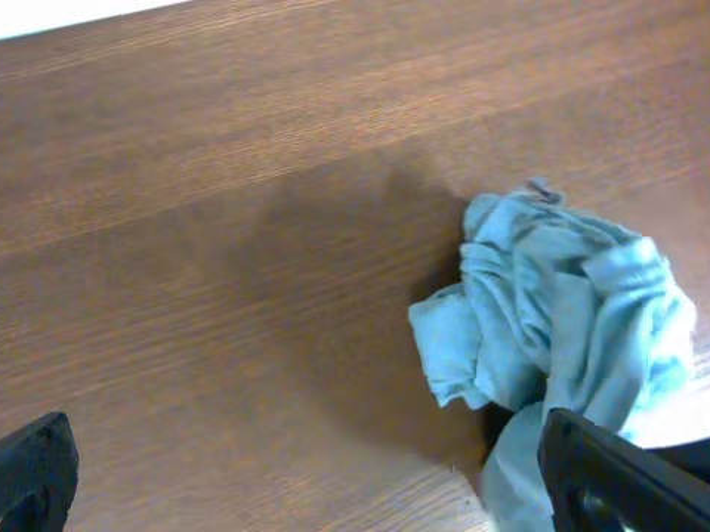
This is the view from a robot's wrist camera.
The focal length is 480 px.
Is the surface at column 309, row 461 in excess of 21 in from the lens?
nope
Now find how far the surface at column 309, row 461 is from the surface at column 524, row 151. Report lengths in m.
0.290
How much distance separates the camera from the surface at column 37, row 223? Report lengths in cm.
29.8
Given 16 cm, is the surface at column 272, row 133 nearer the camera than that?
nope
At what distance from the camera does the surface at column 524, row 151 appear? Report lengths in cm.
40.0
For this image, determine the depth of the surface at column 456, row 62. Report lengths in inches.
15.5
